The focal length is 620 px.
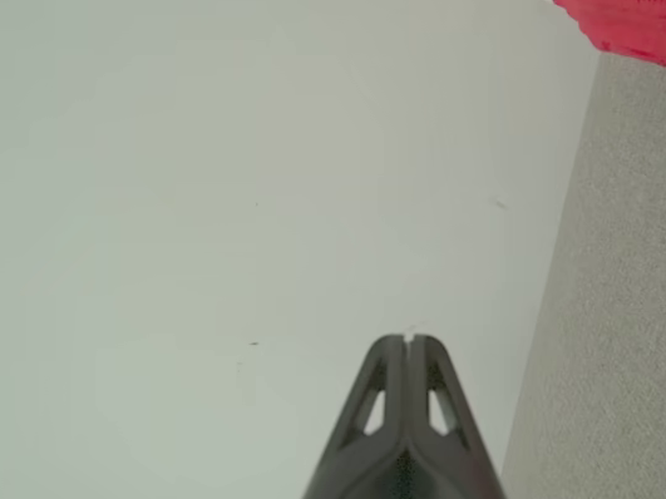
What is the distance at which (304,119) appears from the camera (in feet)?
1.980

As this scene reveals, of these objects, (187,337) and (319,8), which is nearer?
(319,8)

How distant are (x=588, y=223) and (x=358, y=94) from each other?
0.313 meters

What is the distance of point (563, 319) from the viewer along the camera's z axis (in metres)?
0.351

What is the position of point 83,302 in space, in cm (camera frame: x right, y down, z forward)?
(-26.7, 5.9, 69.3)

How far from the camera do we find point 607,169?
0.310 m

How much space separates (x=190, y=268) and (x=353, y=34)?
0.288 metres

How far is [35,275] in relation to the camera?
687 mm

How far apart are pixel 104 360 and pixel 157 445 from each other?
127 millimetres

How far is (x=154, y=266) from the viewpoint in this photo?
672 millimetres

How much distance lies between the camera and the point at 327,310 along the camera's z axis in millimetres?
673

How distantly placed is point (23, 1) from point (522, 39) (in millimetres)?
440

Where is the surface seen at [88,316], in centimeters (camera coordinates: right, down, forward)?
(-26.4, 7.5, 69.8)

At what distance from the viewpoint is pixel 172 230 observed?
0.656 metres

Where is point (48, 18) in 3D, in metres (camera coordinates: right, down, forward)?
(-0.250, -0.203, 0.598)

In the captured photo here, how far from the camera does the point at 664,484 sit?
0.209 meters

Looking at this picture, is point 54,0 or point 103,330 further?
point 103,330

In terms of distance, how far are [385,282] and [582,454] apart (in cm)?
37.7

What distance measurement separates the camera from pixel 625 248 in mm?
272

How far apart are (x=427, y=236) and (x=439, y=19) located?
0.663 ft
